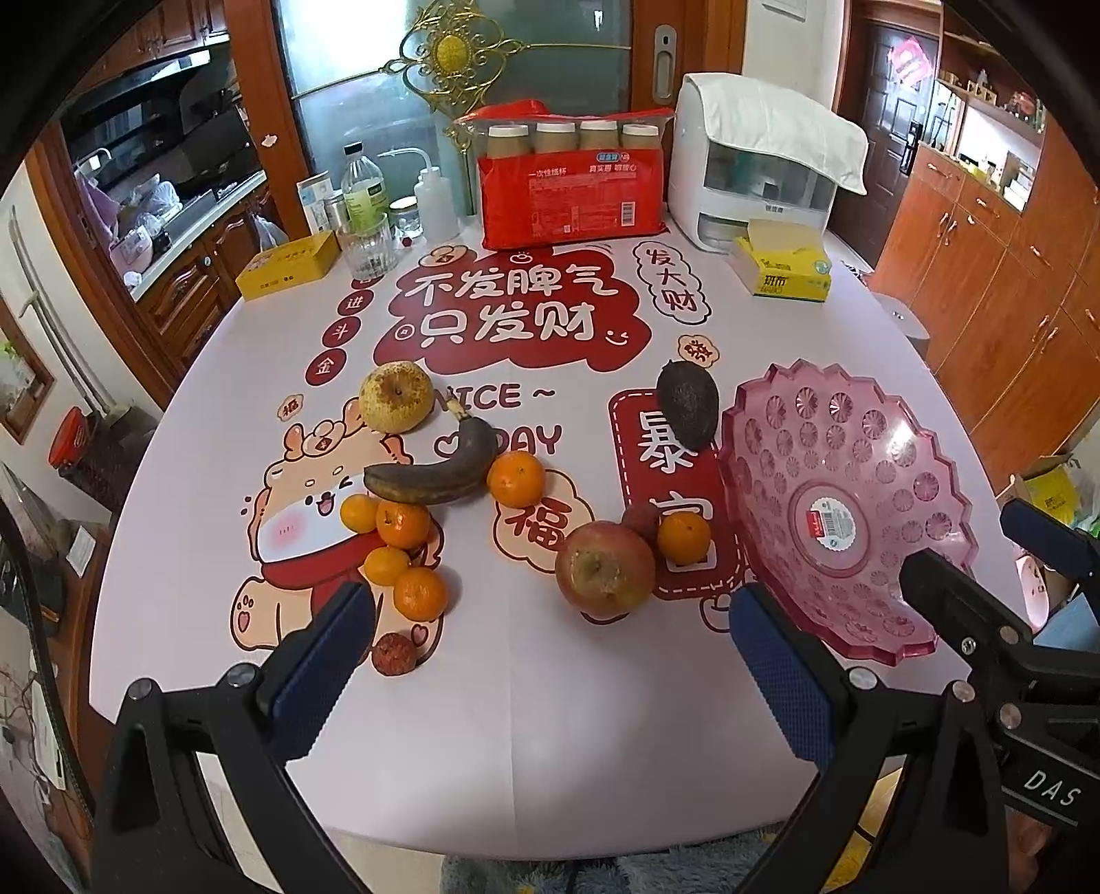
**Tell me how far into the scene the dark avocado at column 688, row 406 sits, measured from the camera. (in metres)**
0.341 metres

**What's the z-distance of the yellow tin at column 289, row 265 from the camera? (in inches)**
21.7 inches

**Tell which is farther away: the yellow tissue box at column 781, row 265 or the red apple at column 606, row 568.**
the yellow tissue box

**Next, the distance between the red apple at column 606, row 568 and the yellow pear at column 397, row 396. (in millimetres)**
232 millimetres

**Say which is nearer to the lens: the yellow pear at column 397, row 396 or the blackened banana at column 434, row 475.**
the blackened banana

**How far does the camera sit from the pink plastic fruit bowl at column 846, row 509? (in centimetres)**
31.9 centimetres

